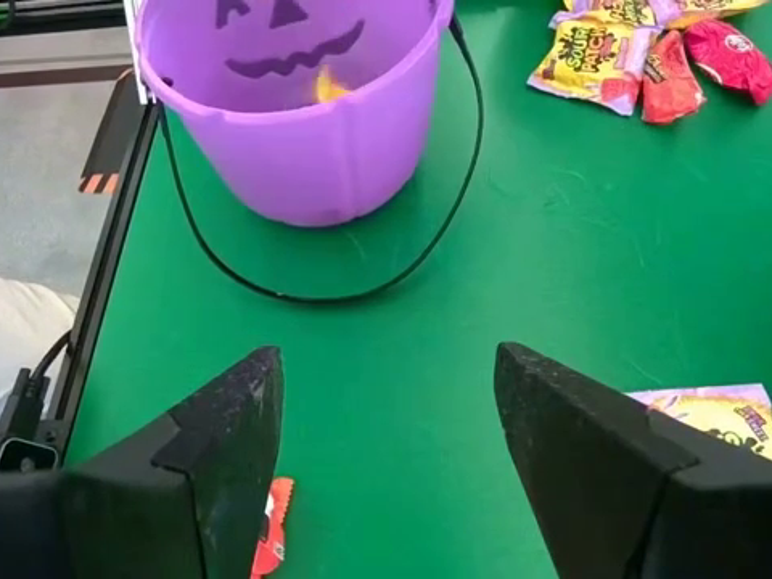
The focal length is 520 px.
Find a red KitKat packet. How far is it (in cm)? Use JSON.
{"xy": [729, 57], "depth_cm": 36.7}
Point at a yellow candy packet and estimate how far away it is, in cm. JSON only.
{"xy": [729, 410], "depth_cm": 27.8}
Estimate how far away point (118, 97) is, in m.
1.698
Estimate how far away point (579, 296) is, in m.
0.322
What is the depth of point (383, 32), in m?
0.362
